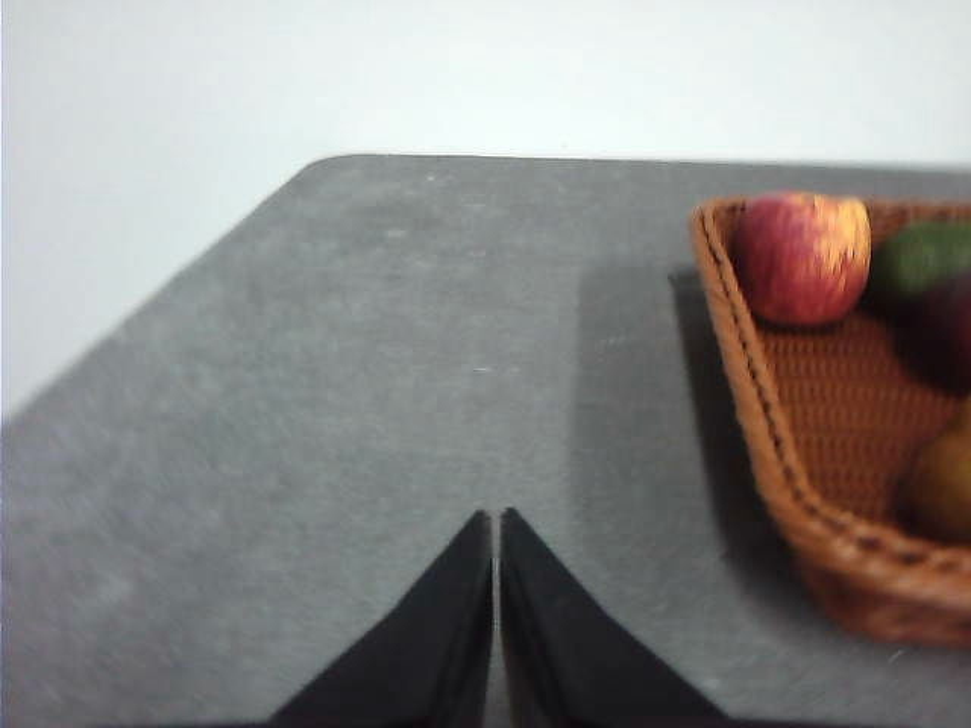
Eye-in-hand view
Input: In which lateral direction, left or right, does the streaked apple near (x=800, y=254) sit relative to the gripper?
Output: right
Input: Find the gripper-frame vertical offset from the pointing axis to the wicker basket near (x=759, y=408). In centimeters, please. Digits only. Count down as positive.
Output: 3.0
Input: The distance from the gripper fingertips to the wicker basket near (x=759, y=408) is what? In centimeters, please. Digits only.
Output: 15.4
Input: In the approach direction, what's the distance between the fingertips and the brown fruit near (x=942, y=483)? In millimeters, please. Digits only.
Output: 112
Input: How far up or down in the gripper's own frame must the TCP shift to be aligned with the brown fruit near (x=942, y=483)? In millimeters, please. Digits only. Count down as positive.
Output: 55
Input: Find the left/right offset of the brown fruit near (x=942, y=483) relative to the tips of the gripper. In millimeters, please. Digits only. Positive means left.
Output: -158
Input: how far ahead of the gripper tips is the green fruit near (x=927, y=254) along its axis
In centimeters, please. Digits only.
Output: 25.7
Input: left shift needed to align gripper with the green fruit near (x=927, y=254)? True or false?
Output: false
